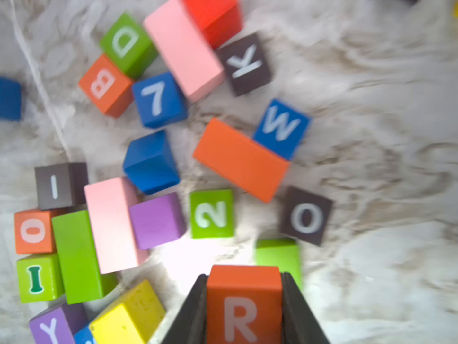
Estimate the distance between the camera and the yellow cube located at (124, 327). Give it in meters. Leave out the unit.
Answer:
0.135
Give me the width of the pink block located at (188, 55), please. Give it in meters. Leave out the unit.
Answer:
0.030
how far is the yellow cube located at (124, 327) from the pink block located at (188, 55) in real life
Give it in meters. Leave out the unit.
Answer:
0.167
